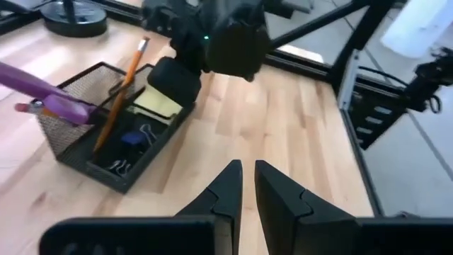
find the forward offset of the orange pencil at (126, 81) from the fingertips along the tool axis Along the gripper's pointing direction, the orange pencil at (126, 81) lies ahead of the fingertips by 195 millimeters.
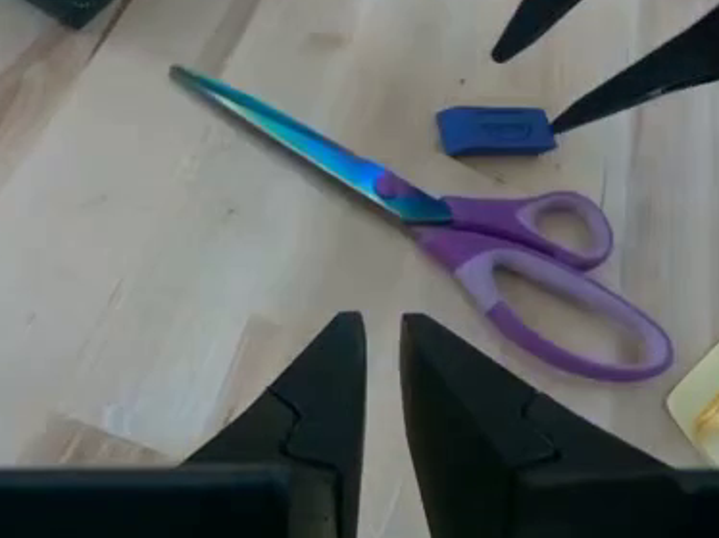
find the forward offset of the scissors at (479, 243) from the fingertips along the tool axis Along the gripper's pointing direction, the scissors at (479, 243) lies ahead of the fingertips by 117 millimeters.
